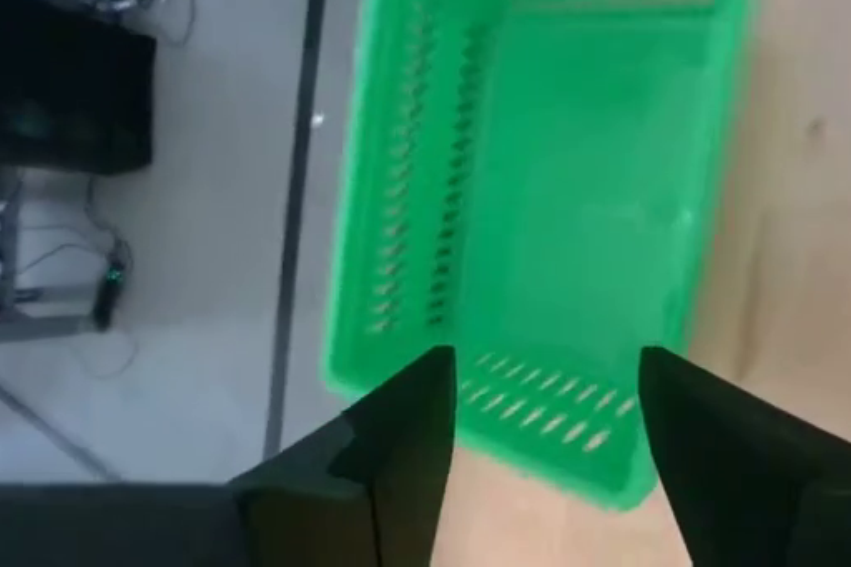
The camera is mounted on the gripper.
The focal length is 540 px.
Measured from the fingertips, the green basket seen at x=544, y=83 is 13.6 centimetres away.
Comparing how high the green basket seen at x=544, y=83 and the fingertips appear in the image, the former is higher.
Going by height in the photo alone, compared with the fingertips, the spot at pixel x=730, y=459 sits lower.
